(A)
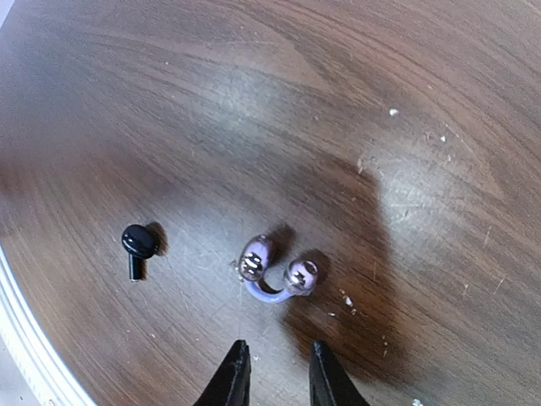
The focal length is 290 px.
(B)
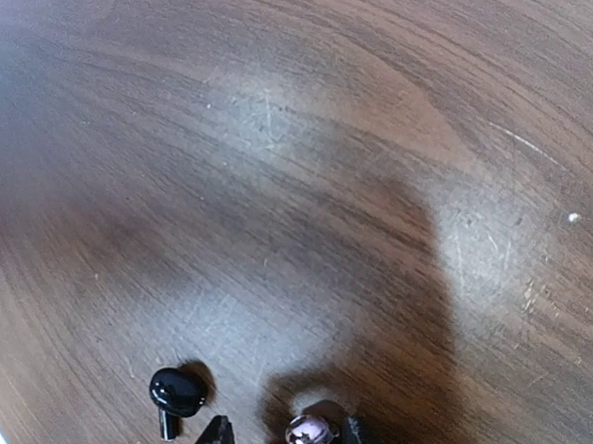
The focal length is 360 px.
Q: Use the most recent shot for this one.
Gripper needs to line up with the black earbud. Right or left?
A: Left.
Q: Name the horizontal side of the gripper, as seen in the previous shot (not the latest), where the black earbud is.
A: Left.
